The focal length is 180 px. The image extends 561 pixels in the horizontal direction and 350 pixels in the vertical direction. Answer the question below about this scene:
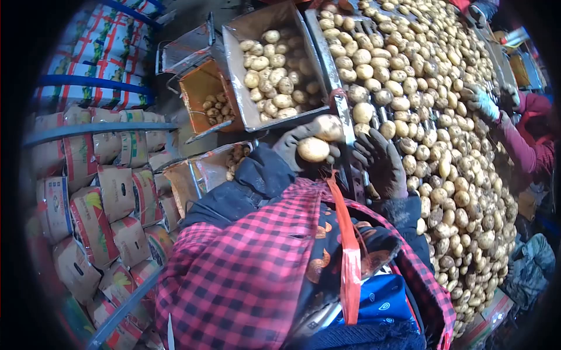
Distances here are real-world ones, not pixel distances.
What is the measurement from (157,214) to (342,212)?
4.611ft

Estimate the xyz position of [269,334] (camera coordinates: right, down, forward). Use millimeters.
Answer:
(-16, 99, 82)

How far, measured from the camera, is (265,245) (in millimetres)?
159

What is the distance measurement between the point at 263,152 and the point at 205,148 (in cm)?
125.4

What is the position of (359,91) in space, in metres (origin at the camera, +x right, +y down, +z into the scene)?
(0.169, -0.231, 0.409)

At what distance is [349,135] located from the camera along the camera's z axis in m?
0.42

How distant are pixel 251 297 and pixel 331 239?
0.401 ft

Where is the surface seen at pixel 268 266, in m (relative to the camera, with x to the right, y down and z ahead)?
(-0.022, 0.073, 0.136)

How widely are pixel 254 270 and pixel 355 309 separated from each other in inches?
3.38

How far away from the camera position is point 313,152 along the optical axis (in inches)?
12.82

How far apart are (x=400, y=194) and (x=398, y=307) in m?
0.28

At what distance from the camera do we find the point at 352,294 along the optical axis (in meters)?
0.10

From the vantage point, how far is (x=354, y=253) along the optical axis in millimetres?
114

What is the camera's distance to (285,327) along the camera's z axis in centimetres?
8.8

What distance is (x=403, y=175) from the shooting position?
1.013ft

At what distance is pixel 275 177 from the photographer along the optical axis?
0.34 m

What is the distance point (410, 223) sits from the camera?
31.6 cm
